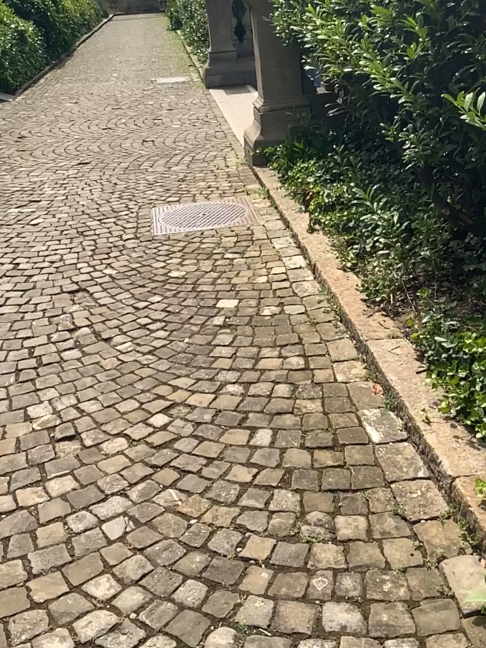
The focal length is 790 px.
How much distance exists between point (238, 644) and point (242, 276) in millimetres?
2438

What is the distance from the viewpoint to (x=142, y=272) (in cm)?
428

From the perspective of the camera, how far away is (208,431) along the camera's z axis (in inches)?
107

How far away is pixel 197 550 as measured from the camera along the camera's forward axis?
2.17 meters

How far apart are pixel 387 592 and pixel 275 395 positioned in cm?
105

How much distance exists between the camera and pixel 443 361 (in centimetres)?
270

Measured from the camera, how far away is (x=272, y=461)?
253 centimetres

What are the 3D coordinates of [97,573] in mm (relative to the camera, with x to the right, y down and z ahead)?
(-379, 645, 2113)

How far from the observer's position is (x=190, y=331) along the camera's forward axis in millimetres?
3486

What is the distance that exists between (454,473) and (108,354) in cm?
160

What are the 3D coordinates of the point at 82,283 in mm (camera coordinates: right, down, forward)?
(-850, -215, 4184)

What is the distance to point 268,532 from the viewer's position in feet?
7.27

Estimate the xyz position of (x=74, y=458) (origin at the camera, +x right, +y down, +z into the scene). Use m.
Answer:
(-0.55, 0.44, 2.62)

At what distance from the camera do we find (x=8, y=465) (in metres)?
2.61

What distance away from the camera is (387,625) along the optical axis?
187 cm
